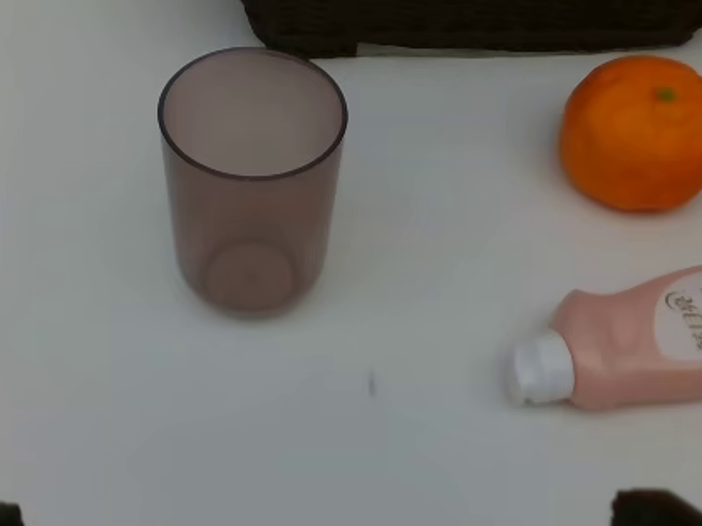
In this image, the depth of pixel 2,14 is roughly 0.544 m.
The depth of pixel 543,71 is 0.547 m.
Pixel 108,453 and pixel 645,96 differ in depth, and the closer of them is pixel 108,453.
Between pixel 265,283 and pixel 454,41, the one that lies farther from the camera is pixel 454,41.
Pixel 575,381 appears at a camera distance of 0.407 m.
